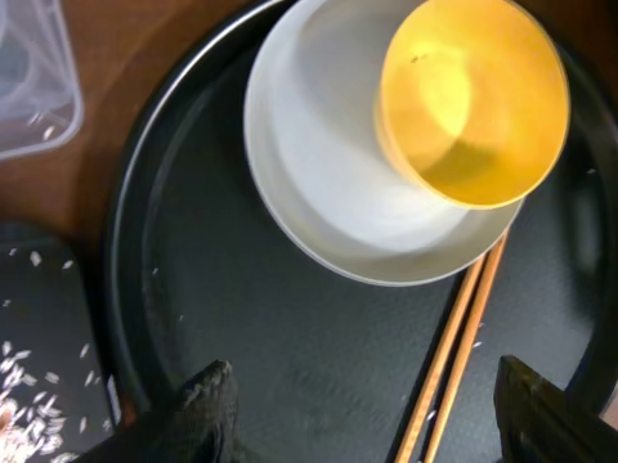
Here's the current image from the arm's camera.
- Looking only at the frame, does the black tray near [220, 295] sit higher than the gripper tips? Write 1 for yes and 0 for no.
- 1
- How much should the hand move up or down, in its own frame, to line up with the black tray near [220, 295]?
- down: 0.068 m
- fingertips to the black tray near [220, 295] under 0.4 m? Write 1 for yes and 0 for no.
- 1
